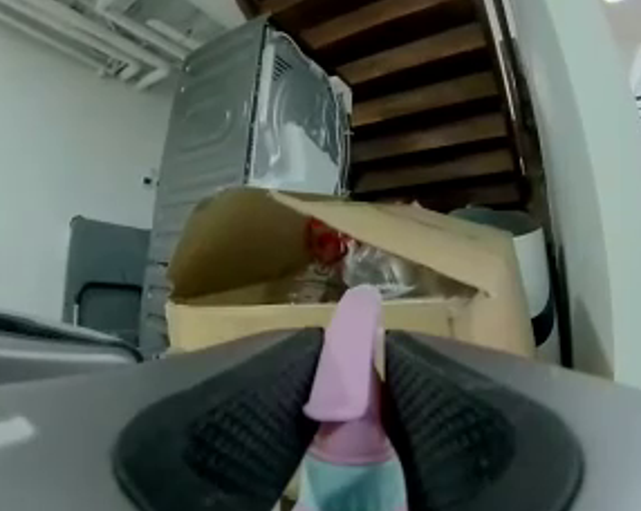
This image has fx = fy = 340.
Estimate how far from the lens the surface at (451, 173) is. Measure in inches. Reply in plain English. The surface at (451, 173) sits 78 inches from the camera.
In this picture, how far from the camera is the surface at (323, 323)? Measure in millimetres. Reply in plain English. From where the picture was taken, the surface at (323, 323) is about 366 millimetres away.
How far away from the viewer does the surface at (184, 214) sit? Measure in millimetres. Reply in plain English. The estimated depth of the surface at (184, 214) from the camera is 1042 millimetres.
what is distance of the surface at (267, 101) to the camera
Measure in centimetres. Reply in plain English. The surface at (267, 101) has a depth from the camera of 95 centimetres.
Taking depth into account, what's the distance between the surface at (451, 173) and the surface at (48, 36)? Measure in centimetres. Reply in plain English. The direct distance between the surface at (451, 173) and the surface at (48, 36) works out to 294 centimetres.
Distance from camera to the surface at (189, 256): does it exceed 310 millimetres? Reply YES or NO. YES
